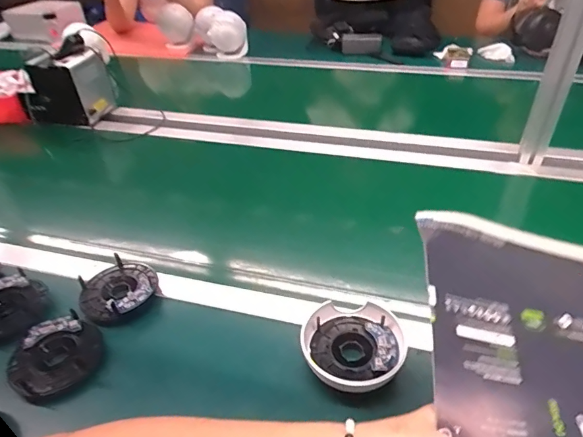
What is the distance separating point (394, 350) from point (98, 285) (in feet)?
1.340

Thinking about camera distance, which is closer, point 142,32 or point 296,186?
point 296,186

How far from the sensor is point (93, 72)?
1057mm

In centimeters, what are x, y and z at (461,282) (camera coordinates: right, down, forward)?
(13.8, 5.2, 34.6)

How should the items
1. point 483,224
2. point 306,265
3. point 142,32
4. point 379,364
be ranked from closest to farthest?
point 483,224, point 379,364, point 306,265, point 142,32

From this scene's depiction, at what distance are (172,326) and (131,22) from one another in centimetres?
177.0

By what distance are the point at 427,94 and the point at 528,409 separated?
1.853m

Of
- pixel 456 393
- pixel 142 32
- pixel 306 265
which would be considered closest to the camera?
pixel 456 393

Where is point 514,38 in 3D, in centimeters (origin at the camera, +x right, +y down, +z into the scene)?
(72.0, -58.0, 139.1)

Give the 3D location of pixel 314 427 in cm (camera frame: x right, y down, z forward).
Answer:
(1.5, 13.7, 27.8)

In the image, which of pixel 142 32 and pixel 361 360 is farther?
pixel 142 32

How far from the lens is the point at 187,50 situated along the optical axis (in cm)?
152.1

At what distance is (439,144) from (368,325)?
54.7cm

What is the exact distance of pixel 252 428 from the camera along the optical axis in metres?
0.281

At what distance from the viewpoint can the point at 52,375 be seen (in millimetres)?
491

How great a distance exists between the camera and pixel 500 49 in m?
1.401

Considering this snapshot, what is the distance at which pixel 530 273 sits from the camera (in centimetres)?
36.4

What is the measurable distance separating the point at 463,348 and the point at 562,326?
0.106 meters

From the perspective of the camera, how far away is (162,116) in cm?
104.6

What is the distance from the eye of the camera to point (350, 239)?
98.7cm

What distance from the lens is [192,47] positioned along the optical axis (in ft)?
4.936

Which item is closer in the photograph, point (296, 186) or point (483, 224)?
point (483, 224)

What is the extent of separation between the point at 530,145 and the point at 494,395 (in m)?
0.684
